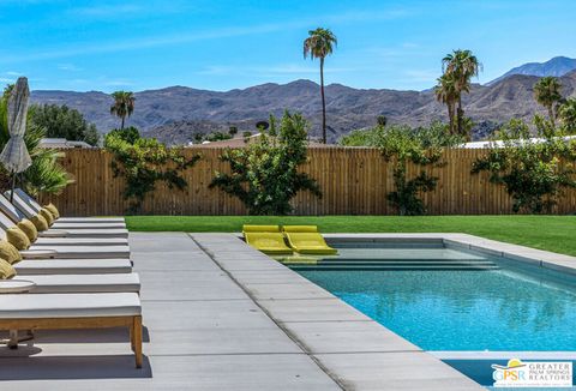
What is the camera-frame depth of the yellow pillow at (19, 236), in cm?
974.2
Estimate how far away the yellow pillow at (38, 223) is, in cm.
1276.6
